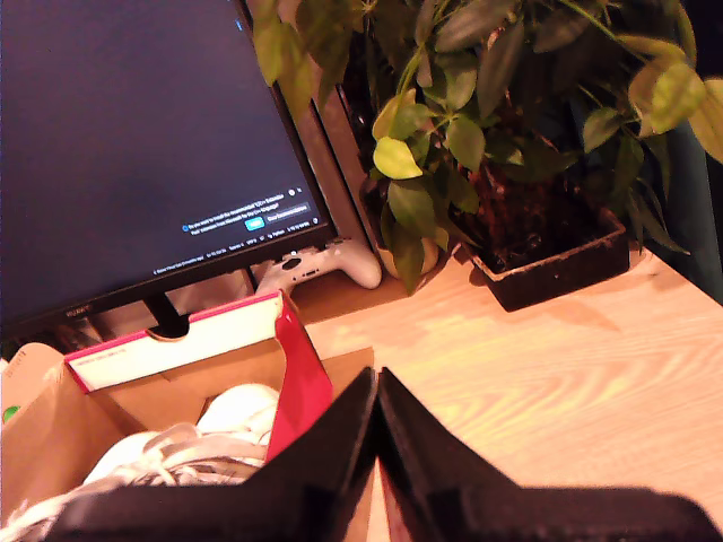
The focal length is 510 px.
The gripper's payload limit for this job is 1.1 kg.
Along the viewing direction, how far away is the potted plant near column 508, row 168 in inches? 16.9
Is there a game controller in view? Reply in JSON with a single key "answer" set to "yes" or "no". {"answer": "yes"}
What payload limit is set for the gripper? 1.1 kg
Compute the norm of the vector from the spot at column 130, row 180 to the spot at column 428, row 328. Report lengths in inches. 11.9
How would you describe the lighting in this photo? Warm and uneven, with dark shadows
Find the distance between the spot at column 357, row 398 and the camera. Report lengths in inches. 4.3
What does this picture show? A wooden desk seen from a gripper camera, with an open cardboard box holding white items, a monitor, a white game controller and a leafy plant in a dark pot.
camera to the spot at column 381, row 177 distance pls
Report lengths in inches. 19.5
